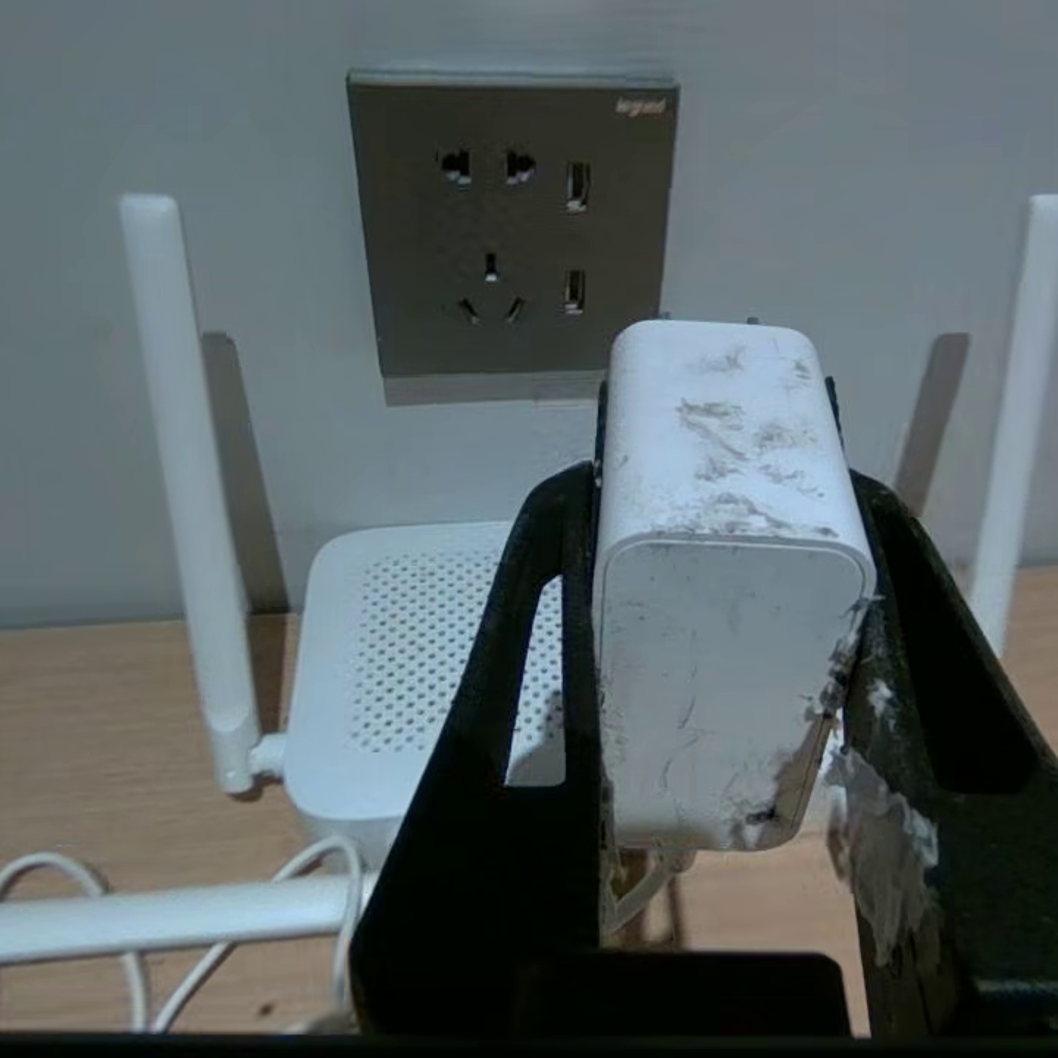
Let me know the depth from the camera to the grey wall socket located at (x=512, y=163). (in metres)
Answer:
The grey wall socket located at (x=512, y=163) sits about 0.259 m away.
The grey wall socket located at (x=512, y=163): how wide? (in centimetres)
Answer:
Probably around 8.4 cm.
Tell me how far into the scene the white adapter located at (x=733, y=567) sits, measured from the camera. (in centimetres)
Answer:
Looks like 9.4 cm.
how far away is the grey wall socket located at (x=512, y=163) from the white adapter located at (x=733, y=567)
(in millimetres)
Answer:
Somewhere around 201 mm.
